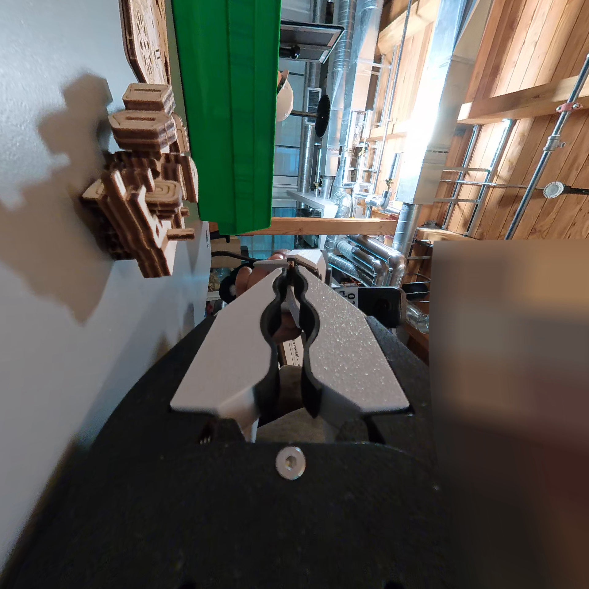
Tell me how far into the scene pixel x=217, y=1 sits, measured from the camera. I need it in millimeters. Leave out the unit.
237
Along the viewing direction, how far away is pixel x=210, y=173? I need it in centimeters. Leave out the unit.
32.5
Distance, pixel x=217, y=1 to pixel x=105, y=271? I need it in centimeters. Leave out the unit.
31.5
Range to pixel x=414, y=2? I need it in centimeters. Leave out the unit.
317.0
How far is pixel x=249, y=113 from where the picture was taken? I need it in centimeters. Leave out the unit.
29.1
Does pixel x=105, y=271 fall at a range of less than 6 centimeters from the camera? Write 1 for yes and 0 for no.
0
